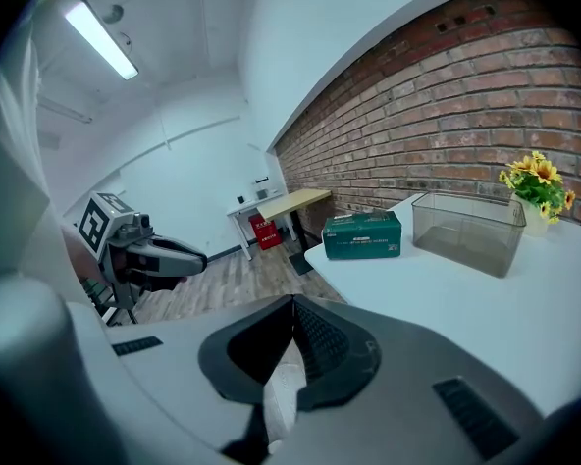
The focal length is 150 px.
[request] quick check: pixel (251, 268) or the packet near (362, 236) closer to cam? Answer in a sentence.
[reply] That would be the packet near (362, 236).
[request] quick check: pixel (237, 111) or pixel (169, 303) closer to cam? Answer in a sentence.
[reply] That would be pixel (169, 303).
[request] quick check: pixel (196, 137) or pixel (358, 203) closer to cam? Answer in a sentence.
[reply] That would be pixel (358, 203).
[request] Along the viewing direction, how far away is pixel (160, 216)? Round it. Tell me briefly.
[reply] Roughly 2.0 meters from the viewpoint.
[request] Estimate how far pixel (169, 303) lies from the packet near (362, 236) in the physical scene. Round it. Tell me briefly.
[reply] About 2.4 meters apart.
[request] What's the z-distance of pixel (220, 107) from the camera? Round it. Tell me briefly.
[reply] 1.8 meters from the camera.
